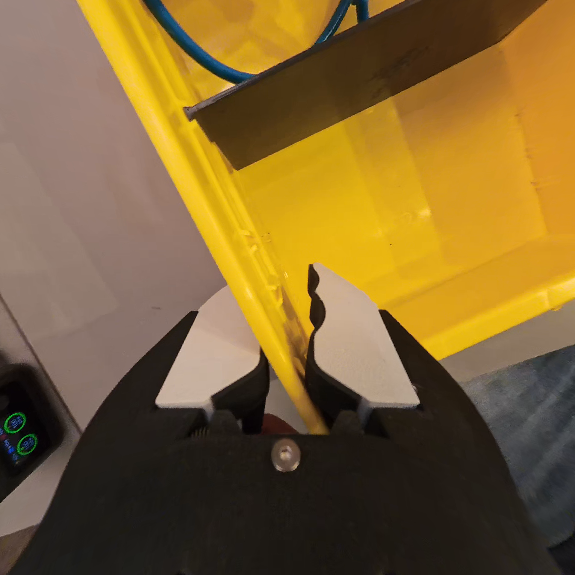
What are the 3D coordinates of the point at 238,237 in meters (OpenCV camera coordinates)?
(-0.016, -0.016, 0.080)

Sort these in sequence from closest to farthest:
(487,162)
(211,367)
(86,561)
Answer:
1. (86,561)
2. (211,367)
3. (487,162)

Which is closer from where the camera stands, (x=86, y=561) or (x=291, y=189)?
(x=86, y=561)

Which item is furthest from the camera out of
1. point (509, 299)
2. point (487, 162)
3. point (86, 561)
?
point (487, 162)

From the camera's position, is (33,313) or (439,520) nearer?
(439,520)

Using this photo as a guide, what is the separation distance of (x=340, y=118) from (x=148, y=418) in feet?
0.579

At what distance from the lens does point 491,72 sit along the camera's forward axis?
0.502 feet

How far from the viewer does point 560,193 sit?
0.523 ft

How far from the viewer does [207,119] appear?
8.8cm

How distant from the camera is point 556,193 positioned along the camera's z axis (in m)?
0.161

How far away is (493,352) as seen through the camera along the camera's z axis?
19.1 centimetres

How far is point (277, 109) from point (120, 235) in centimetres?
12.8

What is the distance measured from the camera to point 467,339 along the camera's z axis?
0.136 meters

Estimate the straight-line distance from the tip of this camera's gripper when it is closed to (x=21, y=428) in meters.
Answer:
0.213

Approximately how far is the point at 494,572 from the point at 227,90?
128mm

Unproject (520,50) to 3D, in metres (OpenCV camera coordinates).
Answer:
(0.141, -0.143, 0.146)

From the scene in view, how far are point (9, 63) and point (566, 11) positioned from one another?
30.7 cm

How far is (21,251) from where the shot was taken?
0.159 m

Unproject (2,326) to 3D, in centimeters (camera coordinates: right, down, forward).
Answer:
(-20.9, 2.8, 17.6)

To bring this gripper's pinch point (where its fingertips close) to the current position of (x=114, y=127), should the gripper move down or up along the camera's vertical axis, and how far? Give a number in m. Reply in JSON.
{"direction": "up", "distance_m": 0.088}

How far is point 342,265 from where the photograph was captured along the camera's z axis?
170 millimetres

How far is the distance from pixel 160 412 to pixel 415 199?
184mm

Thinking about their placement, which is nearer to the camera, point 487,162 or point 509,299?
point 509,299

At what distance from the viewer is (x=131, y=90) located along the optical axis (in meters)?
0.060

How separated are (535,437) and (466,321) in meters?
0.173

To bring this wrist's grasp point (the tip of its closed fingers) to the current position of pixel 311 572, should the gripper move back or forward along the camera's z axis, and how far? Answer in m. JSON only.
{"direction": "back", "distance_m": 0.107}

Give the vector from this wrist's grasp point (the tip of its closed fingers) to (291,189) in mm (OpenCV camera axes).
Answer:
(2, -54, 15)
